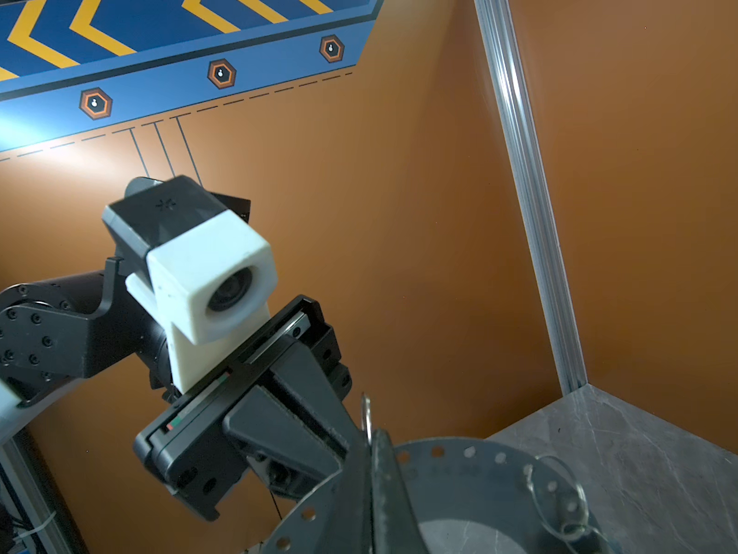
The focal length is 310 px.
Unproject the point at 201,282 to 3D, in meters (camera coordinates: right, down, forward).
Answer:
(-0.048, 0.001, 0.089)

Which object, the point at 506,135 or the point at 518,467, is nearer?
the point at 518,467

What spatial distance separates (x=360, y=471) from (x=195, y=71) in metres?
0.635

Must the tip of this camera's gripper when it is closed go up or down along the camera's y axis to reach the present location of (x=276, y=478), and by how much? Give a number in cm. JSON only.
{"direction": "down", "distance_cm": 4.5}

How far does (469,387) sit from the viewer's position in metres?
0.686

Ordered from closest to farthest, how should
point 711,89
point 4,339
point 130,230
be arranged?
point 130,230, point 4,339, point 711,89

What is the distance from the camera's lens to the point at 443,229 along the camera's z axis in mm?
639

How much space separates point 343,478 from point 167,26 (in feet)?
2.225

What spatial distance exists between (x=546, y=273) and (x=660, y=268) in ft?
0.680

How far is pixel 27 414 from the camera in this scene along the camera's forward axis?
20.4 cm

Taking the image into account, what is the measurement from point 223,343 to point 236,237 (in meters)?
0.071

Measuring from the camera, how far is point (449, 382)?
2.211ft

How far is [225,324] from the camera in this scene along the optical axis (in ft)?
0.362

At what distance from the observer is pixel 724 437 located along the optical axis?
19.22 inches

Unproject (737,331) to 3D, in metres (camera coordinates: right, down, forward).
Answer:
(0.510, 0.070, 0.429)

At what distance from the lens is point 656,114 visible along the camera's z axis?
1.424 feet

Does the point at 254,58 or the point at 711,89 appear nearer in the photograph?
the point at 711,89

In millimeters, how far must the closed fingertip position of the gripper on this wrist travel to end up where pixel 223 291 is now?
65

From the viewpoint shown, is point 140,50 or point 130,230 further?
point 140,50

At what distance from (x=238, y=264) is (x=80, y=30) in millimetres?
653

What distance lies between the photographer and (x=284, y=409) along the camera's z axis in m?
0.137

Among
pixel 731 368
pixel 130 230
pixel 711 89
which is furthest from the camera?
pixel 731 368

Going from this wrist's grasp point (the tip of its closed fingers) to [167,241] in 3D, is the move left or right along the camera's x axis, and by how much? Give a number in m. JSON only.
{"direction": "left", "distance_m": 0.060}

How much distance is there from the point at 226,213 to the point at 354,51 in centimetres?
59.3

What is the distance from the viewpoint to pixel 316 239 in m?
0.583

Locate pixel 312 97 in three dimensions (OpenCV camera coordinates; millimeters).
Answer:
(-102, -306, 557)

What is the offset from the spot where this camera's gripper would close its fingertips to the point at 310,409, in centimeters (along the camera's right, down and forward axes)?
(-2.5, 0.6, 4.2)
